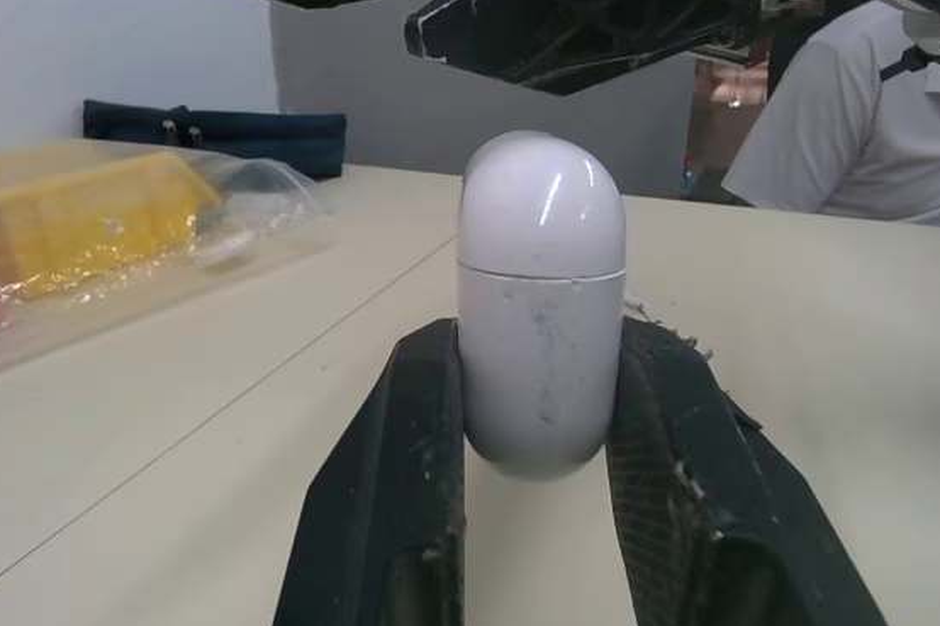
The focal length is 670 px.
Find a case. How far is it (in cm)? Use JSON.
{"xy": [542, 297], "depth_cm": 7.7}
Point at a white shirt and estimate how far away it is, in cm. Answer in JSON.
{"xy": [850, 131], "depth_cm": 86.1}
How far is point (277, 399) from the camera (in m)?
0.326
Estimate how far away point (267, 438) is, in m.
0.296
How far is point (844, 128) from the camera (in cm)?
86.1
